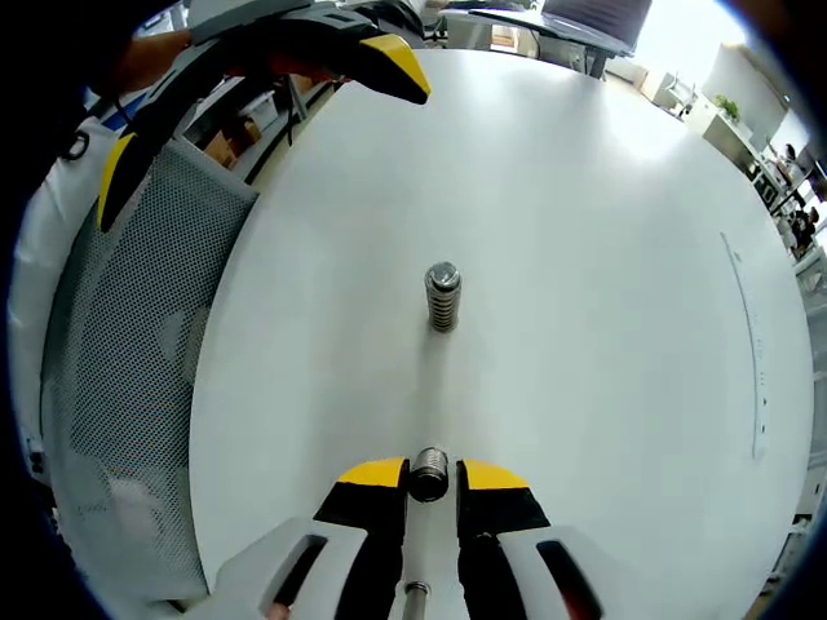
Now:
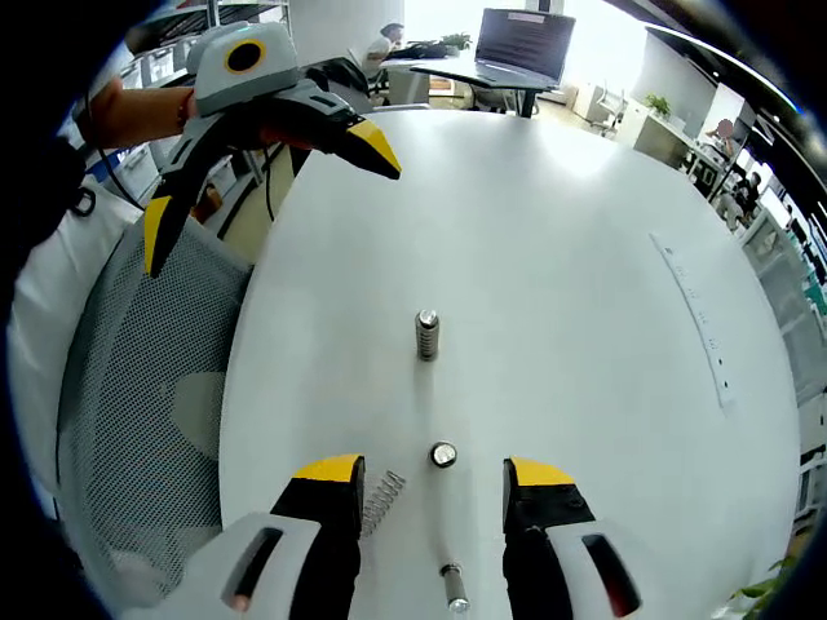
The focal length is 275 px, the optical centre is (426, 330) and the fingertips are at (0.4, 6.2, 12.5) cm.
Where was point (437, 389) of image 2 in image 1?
[451, 368]
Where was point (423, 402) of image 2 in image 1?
[427, 384]
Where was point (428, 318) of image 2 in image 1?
[444, 277]
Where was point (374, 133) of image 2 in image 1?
[398, 48]
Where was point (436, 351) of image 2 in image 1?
[453, 321]
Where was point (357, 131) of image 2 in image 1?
[374, 43]
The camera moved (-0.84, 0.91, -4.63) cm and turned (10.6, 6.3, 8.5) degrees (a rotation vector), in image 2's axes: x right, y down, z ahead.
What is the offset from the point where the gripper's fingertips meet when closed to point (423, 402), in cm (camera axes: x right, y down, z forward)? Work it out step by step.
Match in image 1: (427, 384)
Lens distortion: small
With the camera's turn undone = (427, 384) rotated by (-10.6, -6.3, -8.5) degrees = (408, 441)
Disparity in y = 441 - 402 = 39 px
Pixels from centre = 441 - 330 = 111 px
Depth = (focal length * move down - pixels from centre * move ahead) / disparity = (275 * 0.91 - 111 * (-4.63)) / 39 = (250.25 - (-513.93)) / 39 = 764.18 / 39 = 19.6 cm
Right of the camera = (x - centre x) * depth / focal length = (423 - 426) * 19.6 / 275 = -0.2 cm
Down from the camera = (y - centre y) * depth / focal length = (402 - 330) * 19.6 / 275 = 5.1 cm
Offset = (right, down, depth) - fingertips = (-0.2, 5.1, 19.6) - (0.4, 6.2, 12.5) = (-0.6, -1.1, 7.1) cm
Between the fingers? no
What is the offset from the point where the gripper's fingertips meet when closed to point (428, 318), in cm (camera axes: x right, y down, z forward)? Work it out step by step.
Match in image 1: (444, 277)
Lens distortion: small
With the camera's turn undone = (444, 277) rotated by (-10.6, -6.3, -8.5) degrees = (410, 329)
Disparity in x = 410 - 428 = -18 px
Pixels from centre = 410 - 426 = -16 px
Depth = (focal length * move right - pixels from centre * move ahead) / disparity = (275 * (-0.84) - (-16) * (-4.63)) / (-18) = (-231 - 74.08) / (-18) = -305.08 / (-18) = 16.9 cm
Right of the camera = (x - centre x) * depth / focal length = (428 - 426) * 16.9 / 275 = 0.1 cm
Down from the camera = (y - centre y) * depth / focal length = (318 - 330) * 16.9 / 275 = -0.7 cm
Offset = (right, down, depth) - fingertips = (0.1, -0.7, 16.9) - (0.4, 6.2, 12.5) = (-0.3, -6.9, 4.4) cm
Between the fingers? no
